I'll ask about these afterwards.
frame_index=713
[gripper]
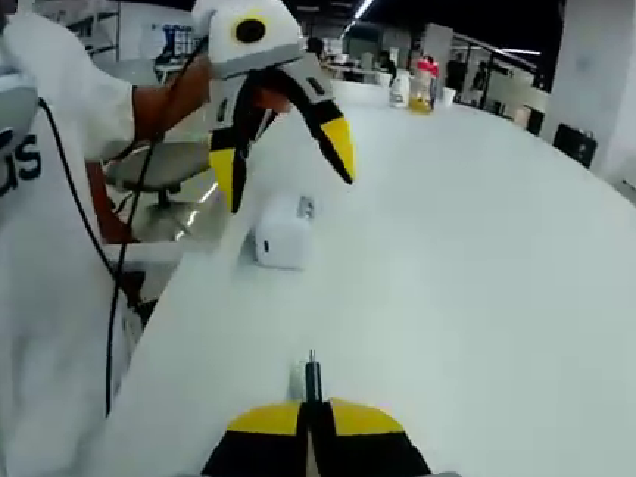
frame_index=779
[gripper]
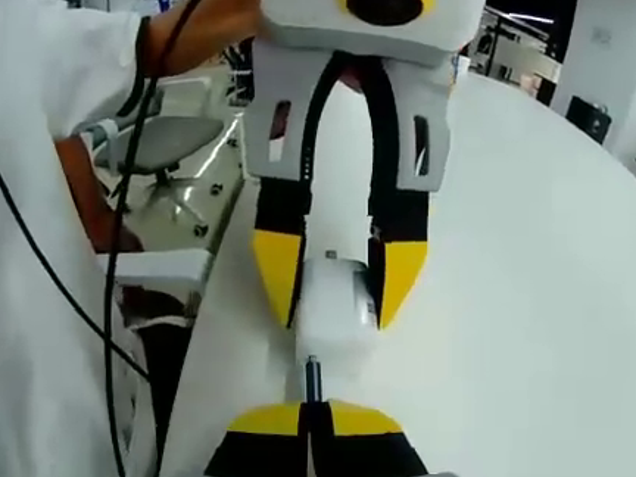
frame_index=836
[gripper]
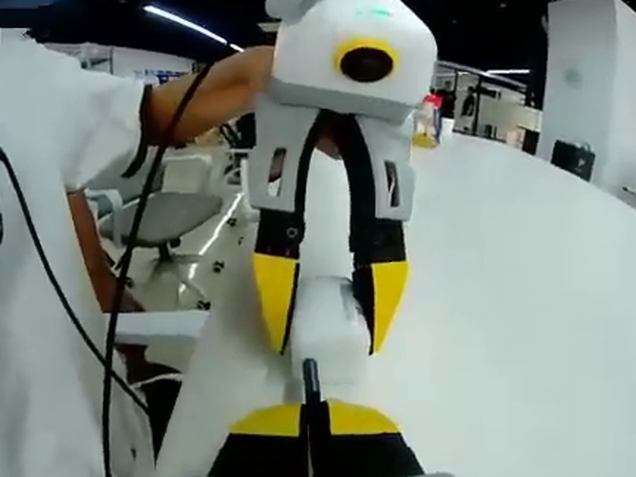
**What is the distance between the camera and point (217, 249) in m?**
1.737 m

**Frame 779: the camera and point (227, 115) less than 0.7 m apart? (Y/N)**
N

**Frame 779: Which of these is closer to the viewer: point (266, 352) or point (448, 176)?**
point (266, 352)

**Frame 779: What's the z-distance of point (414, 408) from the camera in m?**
0.134 m

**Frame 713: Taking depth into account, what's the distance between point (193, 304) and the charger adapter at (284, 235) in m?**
0.070 m

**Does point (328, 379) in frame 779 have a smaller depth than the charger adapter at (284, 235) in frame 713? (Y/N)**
Y

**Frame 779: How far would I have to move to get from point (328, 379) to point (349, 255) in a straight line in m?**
0.093 m

